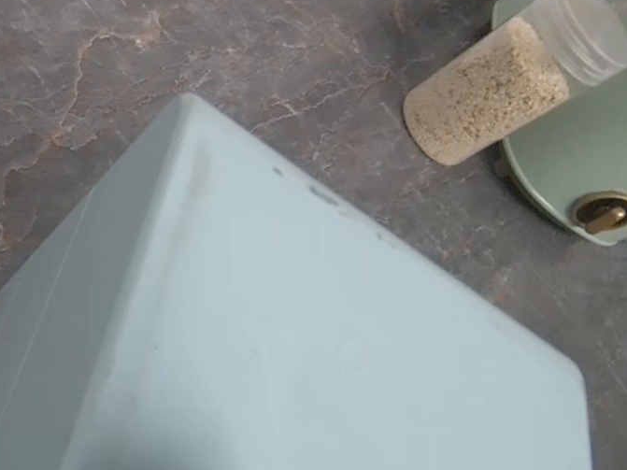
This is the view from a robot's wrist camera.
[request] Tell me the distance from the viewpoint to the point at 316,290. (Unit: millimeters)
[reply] 142mm
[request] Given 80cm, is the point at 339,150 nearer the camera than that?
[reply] yes
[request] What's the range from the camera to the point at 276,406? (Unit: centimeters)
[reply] 12.3cm
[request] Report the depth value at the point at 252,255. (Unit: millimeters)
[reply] 133mm
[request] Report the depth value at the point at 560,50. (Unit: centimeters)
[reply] 46.5cm
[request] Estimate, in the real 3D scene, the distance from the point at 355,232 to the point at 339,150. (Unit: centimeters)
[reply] 30.8cm
